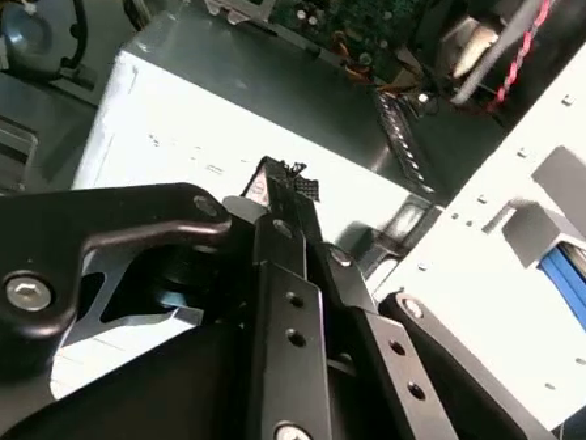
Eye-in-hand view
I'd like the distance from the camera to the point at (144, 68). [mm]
190
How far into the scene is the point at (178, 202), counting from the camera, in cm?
10.9
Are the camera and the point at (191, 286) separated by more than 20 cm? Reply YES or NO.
NO
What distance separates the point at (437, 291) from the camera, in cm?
45.0
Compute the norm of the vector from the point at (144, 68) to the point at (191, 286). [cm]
11.2
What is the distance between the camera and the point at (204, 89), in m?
0.196
